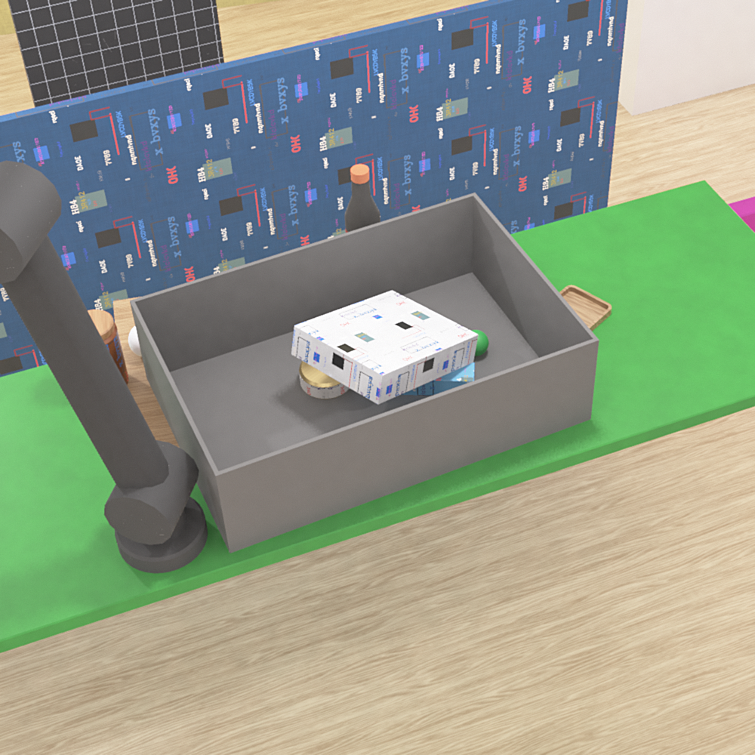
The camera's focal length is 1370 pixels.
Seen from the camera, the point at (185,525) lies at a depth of 2.0 metres.
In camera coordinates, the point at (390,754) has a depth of 2.8 metres.
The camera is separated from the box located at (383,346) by 2.1 metres.
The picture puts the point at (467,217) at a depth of 2.3 metres.
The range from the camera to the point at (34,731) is 2.8 metres.
